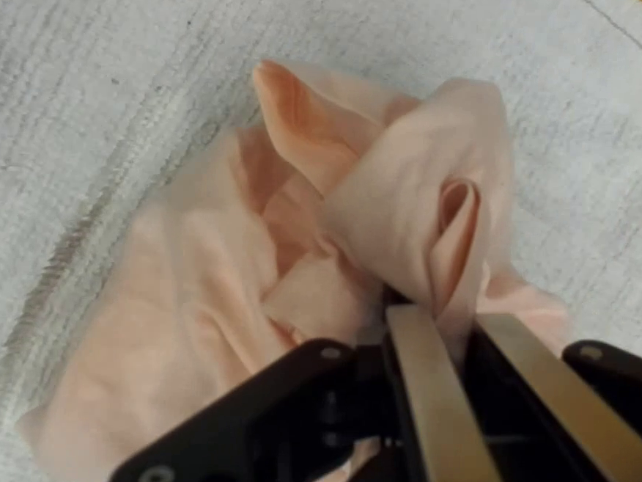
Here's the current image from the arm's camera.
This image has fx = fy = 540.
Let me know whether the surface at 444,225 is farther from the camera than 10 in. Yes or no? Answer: No.
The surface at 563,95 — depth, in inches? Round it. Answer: Maybe 9 in.
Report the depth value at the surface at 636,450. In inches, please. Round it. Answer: It's 3 in away.
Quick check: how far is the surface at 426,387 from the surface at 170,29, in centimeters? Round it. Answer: Around 17 cm.
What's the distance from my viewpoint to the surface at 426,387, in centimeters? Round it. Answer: I'd say 10 cm.
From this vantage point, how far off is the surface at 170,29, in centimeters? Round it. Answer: I'd estimate 20 cm.
